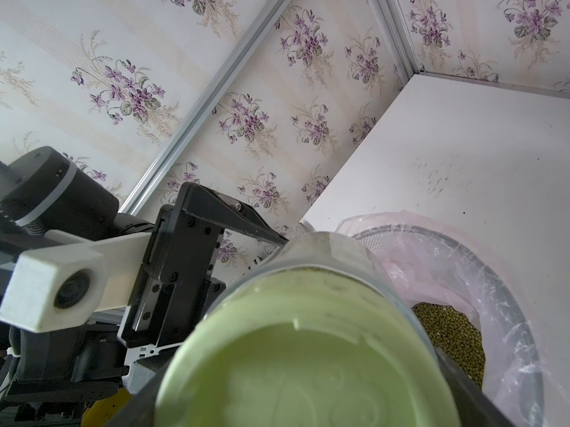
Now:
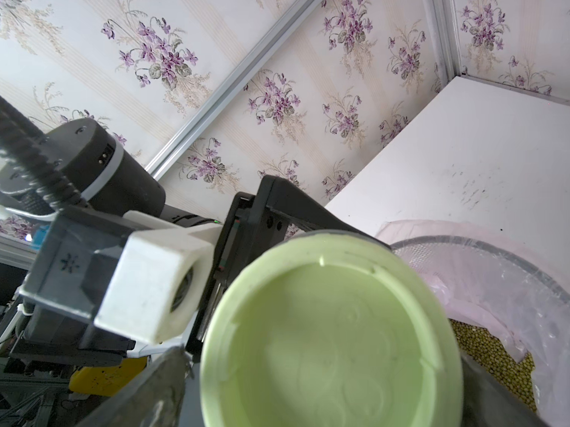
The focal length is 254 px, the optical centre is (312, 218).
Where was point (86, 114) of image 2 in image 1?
[65, 156]
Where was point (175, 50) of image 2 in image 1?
[143, 86]
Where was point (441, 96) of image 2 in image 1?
[402, 95]
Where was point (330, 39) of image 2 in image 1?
[289, 57]
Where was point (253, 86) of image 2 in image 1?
[221, 109]
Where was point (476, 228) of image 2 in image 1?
[412, 215]
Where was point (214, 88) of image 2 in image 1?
[184, 116]
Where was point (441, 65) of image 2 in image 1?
[400, 65]
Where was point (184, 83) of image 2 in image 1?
[154, 115]
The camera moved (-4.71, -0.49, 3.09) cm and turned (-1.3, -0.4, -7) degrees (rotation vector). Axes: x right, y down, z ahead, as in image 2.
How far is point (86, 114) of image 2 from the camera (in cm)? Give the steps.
Same point in image 1: (65, 156)
Lens distortion: small, but non-square pixels can throw off triangulation
Depth by eye ≈ 46.4 cm
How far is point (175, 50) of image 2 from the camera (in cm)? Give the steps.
Same point in image 1: (143, 86)
Lens distortion: small, but non-square pixels can throw off triangulation
Depth by eye ≈ 46.7 cm
